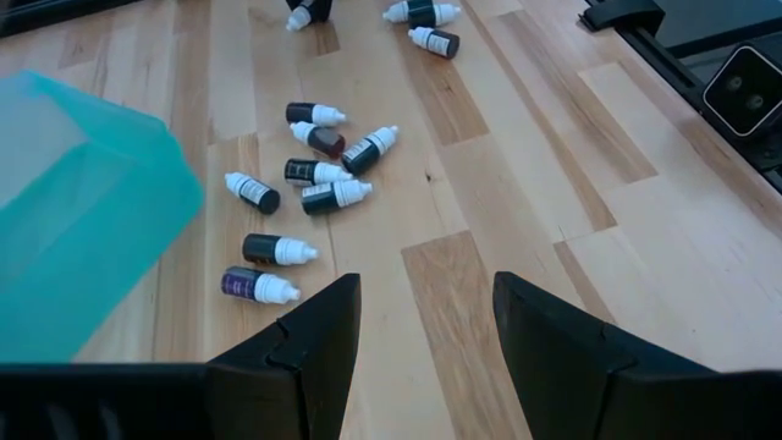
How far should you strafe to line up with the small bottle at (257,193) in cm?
left by 10.5 cm
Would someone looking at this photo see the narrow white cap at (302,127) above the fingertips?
yes
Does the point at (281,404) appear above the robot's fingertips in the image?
no
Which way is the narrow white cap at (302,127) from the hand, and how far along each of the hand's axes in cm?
left by 8.1 cm / up by 2.1 cm / forward by 21.5 cm
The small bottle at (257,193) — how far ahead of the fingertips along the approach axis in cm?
16.7 cm
